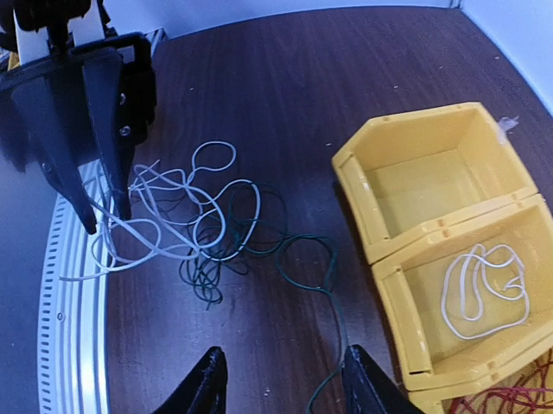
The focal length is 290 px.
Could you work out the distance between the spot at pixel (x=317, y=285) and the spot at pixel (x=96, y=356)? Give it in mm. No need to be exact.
Approx. 269mm.

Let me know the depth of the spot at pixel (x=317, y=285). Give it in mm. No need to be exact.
Approx. 278mm.

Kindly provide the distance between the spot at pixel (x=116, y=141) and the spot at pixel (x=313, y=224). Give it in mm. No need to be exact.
Approx. 230mm.

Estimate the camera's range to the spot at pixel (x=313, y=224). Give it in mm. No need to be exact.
Approx. 307mm.

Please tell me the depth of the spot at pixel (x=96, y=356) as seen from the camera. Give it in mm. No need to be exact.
Approx. 262mm.

